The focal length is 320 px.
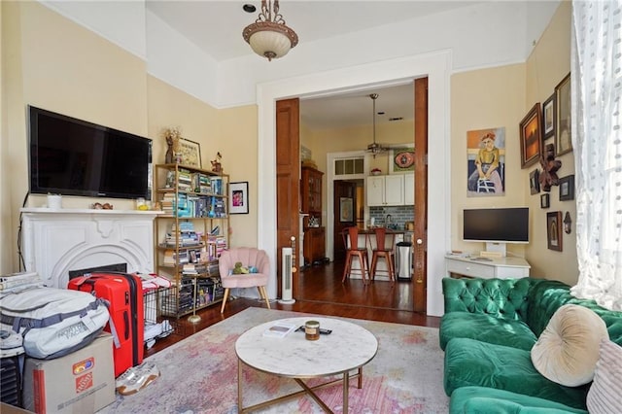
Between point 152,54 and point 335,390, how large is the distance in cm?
413

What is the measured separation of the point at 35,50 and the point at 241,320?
313cm

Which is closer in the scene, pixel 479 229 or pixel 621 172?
pixel 621 172

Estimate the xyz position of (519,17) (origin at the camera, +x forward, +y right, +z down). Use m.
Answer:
(3.46, 2.29, -2.08)

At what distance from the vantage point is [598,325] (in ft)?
4.50

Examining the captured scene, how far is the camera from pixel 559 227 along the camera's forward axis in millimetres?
2543

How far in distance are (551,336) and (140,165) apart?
388 cm

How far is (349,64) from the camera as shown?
4.21 meters

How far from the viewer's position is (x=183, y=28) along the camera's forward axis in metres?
4.12

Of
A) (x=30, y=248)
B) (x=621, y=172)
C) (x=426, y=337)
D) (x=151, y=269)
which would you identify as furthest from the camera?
(x=151, y=269)

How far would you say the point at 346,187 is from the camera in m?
8.77

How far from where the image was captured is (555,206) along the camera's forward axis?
2.65 metres

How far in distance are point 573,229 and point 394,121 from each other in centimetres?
538

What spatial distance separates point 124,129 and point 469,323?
12.1 feet

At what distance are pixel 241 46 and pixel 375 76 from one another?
6.52 ft

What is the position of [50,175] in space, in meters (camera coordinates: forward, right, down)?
(2.67, -2.21, -0.27)

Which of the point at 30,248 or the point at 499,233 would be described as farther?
the point at 499,233

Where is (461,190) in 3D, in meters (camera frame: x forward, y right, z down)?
(3.71, 1.77, -0.19)

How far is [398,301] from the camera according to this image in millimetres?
4336

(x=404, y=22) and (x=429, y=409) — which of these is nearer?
(x=429, y=409)

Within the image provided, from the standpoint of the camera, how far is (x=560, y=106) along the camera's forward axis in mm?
2520

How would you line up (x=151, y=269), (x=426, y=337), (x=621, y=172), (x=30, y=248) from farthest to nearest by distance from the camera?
1. (x=151, y=269)
2. (x=426, y=337)
3. (x=30, y=248)
4. (x=621, y=172)

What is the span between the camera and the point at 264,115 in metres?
4.64
